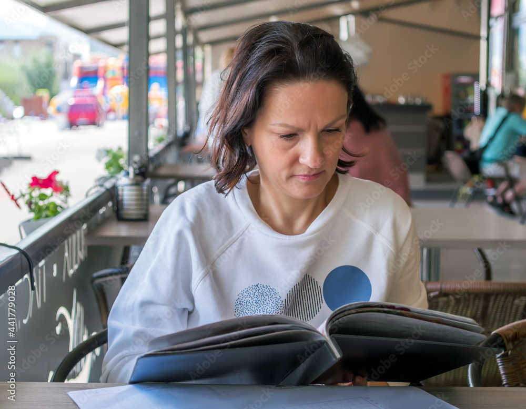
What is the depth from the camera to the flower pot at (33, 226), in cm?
171.6
